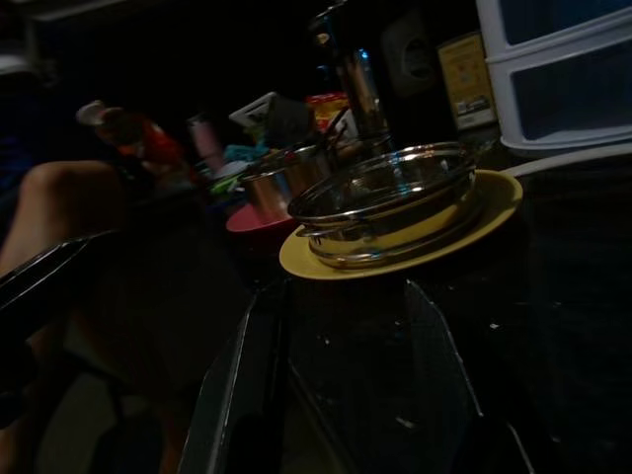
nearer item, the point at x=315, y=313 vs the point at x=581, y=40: The point at x=315, y=313.
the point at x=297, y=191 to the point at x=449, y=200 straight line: 0.254 m.
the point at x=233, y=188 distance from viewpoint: 0.945 m.
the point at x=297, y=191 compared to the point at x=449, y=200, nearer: The point at x=449, y=200.
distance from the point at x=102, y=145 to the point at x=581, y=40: 1.027 m.
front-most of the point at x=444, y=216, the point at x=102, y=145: The point at x=444, y=216.
